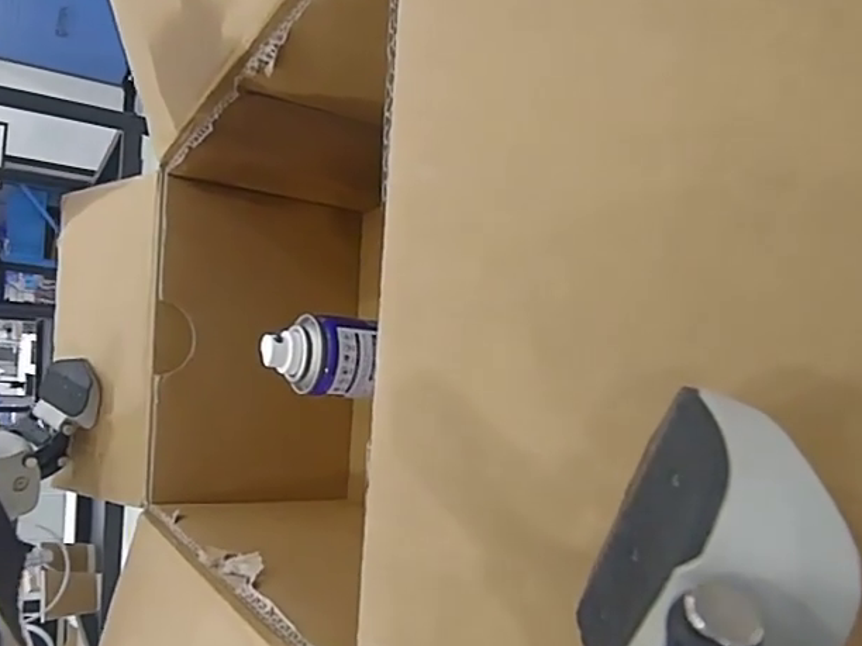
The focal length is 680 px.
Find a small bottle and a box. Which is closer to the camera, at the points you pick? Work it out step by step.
Small bottle: at (323, 355), depth ≈ 35.4 cm
Box: at (617, 103), depth ≈ 13.6 cm
Depths: 13.6 < 35.4
Closer: box
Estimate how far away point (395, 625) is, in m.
0.180
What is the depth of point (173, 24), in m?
0.341
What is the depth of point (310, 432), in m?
0.496
